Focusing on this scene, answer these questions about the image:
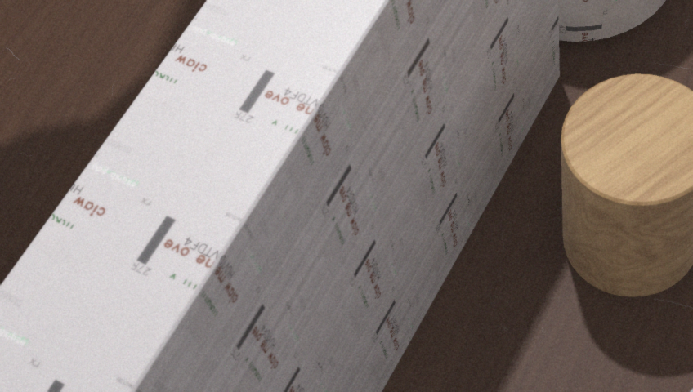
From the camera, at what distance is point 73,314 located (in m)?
0.30

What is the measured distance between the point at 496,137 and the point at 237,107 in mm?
180

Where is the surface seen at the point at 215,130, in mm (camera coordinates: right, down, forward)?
(-36, -18, 319)

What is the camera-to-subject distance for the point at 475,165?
465 mm

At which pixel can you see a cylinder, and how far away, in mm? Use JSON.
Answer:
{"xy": [629, 184], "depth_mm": 407}

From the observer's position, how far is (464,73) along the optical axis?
1.351 ft

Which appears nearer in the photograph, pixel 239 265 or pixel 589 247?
pixel 239 265

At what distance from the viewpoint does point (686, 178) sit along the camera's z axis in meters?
0.40

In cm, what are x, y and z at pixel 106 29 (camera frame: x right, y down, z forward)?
(-12.0, -8.4, 58.7)

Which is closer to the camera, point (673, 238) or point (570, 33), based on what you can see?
point (673, 238)

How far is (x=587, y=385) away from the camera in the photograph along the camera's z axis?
457 millimetres

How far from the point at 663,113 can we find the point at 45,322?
0.765 feet

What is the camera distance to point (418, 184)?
41.3cm

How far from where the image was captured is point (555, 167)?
50.6 cm

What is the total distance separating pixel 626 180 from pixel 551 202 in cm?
9.1

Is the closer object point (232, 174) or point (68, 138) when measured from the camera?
point (232, 174)

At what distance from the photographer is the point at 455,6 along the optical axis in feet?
1.24

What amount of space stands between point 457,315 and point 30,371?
22.6 cm
